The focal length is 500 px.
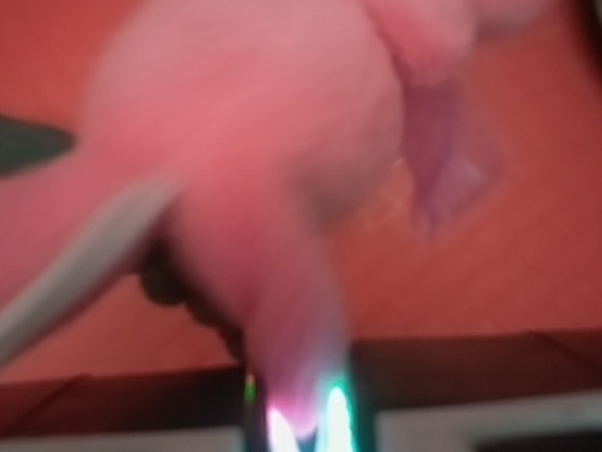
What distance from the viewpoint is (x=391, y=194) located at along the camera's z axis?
0.386 ft

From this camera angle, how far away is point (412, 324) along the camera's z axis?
0.390 ft

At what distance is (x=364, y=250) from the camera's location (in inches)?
4.63

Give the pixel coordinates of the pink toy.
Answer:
(291, 101)

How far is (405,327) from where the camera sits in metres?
0.12

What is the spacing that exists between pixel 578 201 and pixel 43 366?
13.2cm

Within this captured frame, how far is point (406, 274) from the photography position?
0.12m

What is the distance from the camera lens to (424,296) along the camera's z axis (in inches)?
4.67

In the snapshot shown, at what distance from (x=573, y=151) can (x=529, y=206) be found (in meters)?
0.02

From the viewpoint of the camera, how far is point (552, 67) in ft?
0.39

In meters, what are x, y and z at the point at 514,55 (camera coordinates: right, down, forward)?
(0.051, -0.041, 0.117)

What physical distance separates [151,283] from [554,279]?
97mm

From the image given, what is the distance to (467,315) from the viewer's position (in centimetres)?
11.9

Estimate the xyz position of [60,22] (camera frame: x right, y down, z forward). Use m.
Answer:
(-0.054, -0.046, 0.110)
